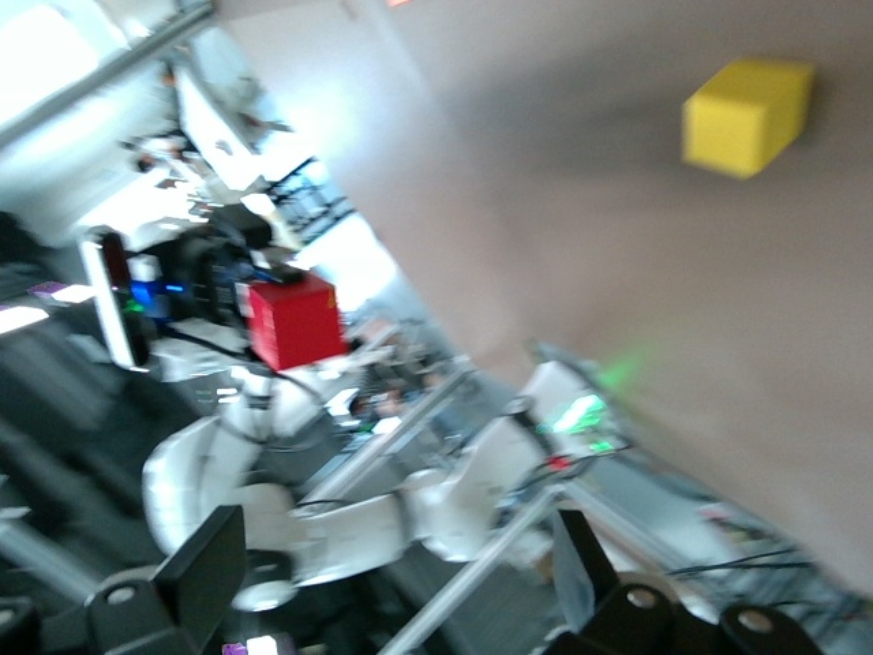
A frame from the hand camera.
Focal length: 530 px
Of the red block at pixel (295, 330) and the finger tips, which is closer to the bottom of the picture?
The finger tips.
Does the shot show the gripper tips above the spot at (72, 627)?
Yes.
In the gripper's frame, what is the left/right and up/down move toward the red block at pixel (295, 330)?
0.086 metres to the left, 0.036 metres up.
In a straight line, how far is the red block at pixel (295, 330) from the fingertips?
0.225 metres.
